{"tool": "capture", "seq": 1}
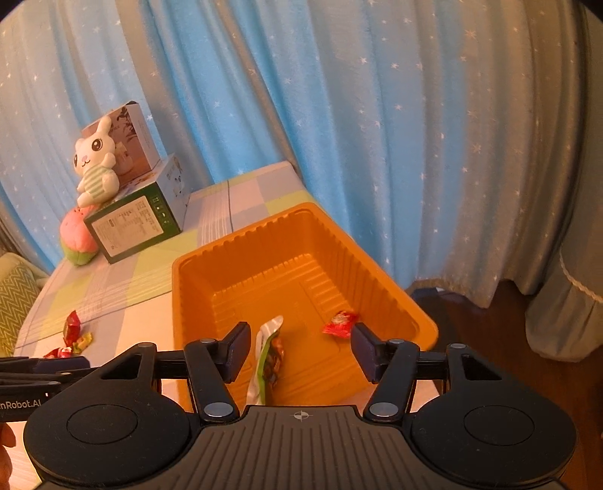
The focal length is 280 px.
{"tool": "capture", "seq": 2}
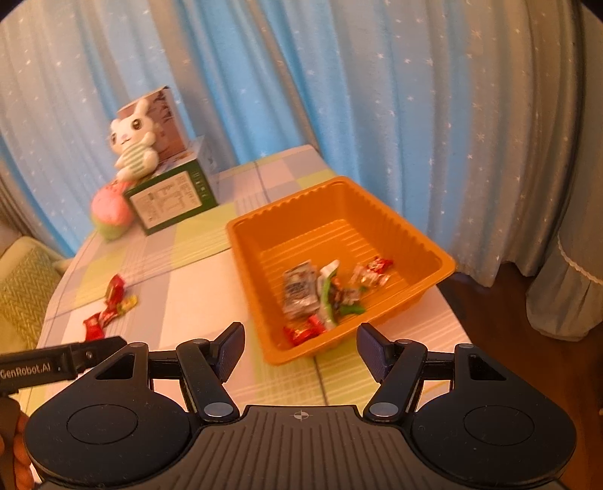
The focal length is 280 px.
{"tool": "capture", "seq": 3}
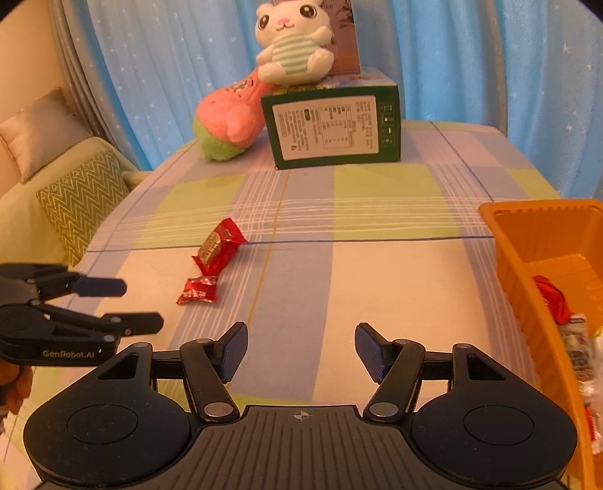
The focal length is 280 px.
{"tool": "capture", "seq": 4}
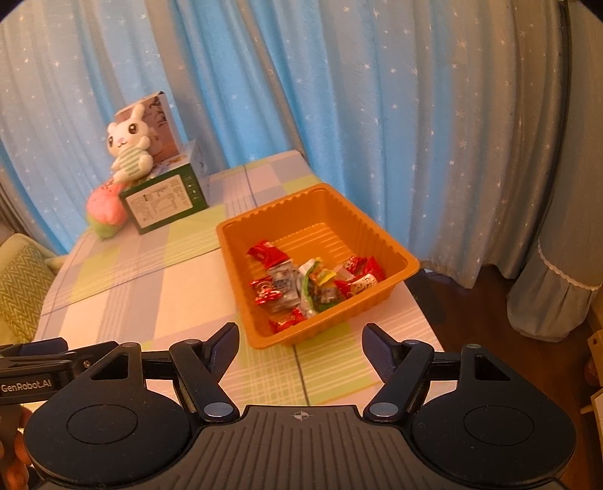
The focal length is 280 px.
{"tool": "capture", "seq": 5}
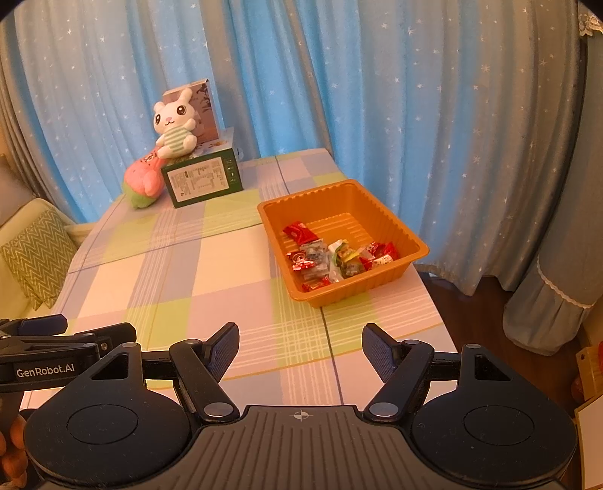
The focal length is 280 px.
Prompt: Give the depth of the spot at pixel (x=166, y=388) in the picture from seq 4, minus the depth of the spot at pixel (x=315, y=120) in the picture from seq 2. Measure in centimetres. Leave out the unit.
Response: -49.7

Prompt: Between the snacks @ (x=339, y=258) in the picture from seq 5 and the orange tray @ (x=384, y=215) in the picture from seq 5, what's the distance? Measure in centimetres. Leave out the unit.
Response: 11.3

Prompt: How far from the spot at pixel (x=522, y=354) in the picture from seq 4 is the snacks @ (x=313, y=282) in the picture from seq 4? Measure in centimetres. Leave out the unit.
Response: 114.0

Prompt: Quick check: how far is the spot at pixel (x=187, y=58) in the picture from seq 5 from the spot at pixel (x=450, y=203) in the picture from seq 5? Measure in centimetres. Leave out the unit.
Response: 119.0

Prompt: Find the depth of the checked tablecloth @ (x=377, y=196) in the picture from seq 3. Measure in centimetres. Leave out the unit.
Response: 35.5

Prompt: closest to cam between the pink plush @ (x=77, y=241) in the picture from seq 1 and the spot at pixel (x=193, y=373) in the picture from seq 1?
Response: spot at pixel (x=193, y=373) in the picture from seq 1

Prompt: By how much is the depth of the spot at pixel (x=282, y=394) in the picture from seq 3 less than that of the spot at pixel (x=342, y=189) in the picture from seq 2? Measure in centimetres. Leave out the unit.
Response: 25.4

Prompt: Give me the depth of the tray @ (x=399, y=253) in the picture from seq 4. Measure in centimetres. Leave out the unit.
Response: 33.9

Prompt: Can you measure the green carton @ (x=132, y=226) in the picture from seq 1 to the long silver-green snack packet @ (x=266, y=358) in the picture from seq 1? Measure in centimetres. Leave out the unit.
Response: 45.0

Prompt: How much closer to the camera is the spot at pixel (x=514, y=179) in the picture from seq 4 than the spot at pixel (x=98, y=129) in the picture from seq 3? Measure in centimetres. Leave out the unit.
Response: 17.9

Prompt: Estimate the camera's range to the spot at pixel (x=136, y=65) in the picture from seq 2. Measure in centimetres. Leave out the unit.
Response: 64.5

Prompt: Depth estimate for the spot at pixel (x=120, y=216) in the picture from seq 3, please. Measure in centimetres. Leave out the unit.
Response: 45.4

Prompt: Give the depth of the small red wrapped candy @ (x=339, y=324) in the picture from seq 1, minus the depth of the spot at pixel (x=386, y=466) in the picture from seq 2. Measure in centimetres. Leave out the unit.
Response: 24.1

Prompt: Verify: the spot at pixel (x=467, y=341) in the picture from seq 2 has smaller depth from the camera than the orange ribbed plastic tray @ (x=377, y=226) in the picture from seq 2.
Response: Yes

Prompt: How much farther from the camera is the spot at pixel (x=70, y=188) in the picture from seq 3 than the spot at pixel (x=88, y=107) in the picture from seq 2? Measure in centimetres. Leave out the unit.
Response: 14.4

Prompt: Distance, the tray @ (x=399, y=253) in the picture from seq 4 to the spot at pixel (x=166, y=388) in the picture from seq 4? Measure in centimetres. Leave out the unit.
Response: 33.9

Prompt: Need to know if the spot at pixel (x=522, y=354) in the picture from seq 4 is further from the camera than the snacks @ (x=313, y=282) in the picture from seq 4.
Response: Yes

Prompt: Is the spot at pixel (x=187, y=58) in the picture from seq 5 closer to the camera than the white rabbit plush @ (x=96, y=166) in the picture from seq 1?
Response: No

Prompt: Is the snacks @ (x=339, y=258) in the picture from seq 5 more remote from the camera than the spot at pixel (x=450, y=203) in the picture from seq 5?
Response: No

